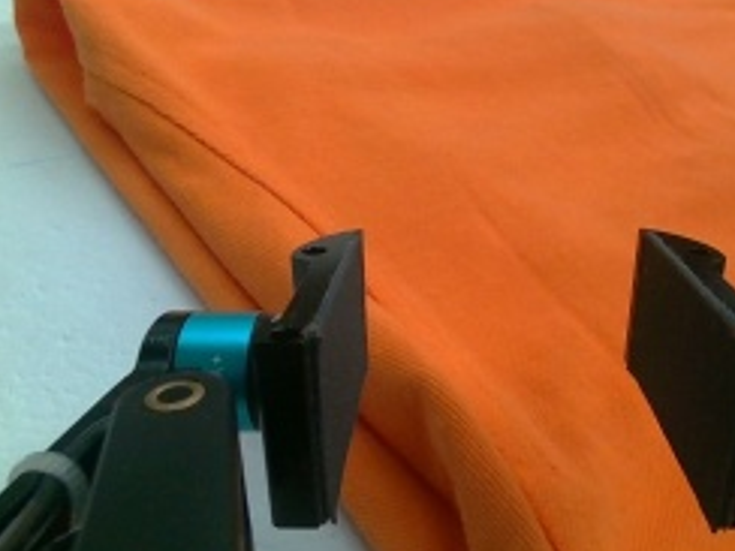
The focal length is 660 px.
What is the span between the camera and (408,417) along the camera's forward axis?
0.391 ft

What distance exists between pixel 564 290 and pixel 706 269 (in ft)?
0.292

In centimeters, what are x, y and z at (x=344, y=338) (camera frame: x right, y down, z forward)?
(-0.3, 0.9, 9.3)

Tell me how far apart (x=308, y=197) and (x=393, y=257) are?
2.9 cm

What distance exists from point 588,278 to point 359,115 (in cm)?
9.0

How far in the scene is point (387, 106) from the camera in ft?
0.722

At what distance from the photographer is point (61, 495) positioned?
70mm

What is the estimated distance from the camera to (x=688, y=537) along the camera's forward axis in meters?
0.129

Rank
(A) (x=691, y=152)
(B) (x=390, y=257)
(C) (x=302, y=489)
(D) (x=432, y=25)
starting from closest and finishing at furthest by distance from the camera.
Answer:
(C) (x=302, y=489), (B) (x=390, y=257), (A) (x=691, y=152), (D) (x=432, y=25)

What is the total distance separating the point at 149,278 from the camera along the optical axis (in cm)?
16.4

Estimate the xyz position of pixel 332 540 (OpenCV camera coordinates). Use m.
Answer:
(-0.006, 0.052, 0.128)

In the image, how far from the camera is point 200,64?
0.689 ft

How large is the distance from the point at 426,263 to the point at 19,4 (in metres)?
0.143

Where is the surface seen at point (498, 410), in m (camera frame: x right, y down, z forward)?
(0.028, 0.029, 0.137)

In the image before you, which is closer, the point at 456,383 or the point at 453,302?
the point at 456,383

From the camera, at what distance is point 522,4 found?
292 mm

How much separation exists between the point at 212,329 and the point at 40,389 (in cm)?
7.5

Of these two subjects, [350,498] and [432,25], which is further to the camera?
[432,25]

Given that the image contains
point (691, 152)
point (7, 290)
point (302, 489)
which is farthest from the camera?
point (691, 152)

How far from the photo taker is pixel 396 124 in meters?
0.214

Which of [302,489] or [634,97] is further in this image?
[634,97]

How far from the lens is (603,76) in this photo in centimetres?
26.2

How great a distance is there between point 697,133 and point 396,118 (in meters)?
0.127
